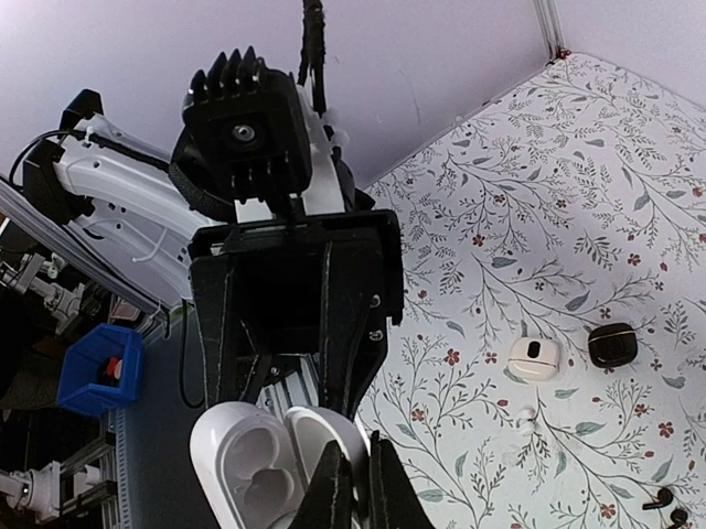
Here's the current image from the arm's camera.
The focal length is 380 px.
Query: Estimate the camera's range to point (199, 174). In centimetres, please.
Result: 21.5 centimetres
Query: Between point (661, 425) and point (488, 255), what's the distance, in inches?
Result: 11.7 inches
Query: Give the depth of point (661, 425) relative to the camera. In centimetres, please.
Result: 25.6 centimetres
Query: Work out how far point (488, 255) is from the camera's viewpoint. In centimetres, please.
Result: 46.5 centimetres
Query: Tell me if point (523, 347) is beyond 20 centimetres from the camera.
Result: yes
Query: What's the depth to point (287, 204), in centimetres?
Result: 15.9 centimetres
